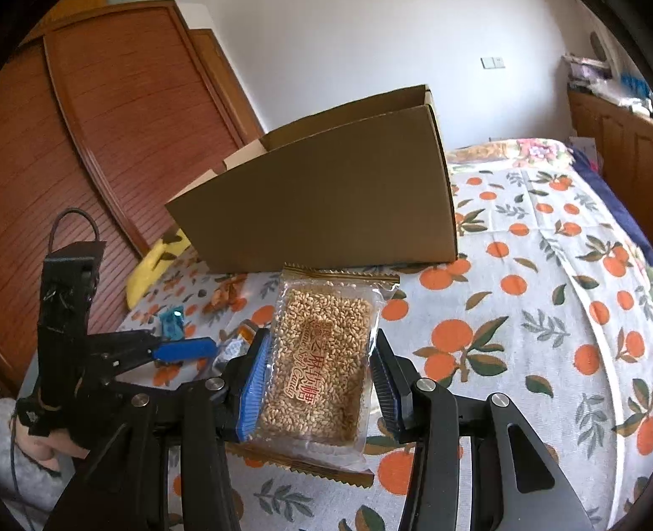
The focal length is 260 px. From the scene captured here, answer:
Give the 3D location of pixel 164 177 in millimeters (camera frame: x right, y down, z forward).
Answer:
(-595, -327, 781)

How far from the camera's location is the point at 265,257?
0.267 metres

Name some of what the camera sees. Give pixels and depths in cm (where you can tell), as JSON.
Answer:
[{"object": "orange-print cloth", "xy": [536, 305], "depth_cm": 12.8}, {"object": "cardboard box", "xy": [326, 208], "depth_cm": 19.6}, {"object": "clear sesame candy pack", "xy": [321, 360]}]

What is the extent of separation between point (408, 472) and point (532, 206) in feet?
0.832

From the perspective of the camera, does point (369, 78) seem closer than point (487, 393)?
No

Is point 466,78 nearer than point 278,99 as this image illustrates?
Yes

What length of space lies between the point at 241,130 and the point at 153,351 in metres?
1.216

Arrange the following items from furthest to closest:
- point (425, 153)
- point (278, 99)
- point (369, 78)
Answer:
point (278, 99), point (369, 78), point (425, 153)

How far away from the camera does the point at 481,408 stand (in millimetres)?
62

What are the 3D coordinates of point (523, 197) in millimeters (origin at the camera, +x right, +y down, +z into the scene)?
(210, -72, 209)

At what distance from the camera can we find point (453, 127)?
4.981ft

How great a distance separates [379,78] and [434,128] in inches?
72.77

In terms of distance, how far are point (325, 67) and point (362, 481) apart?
6.899ft

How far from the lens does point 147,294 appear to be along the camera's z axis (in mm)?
397

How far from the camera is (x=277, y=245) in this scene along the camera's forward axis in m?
0.246

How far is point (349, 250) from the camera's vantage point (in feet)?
0.719

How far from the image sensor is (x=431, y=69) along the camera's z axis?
1.280 meters

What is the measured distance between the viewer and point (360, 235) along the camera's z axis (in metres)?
0.204
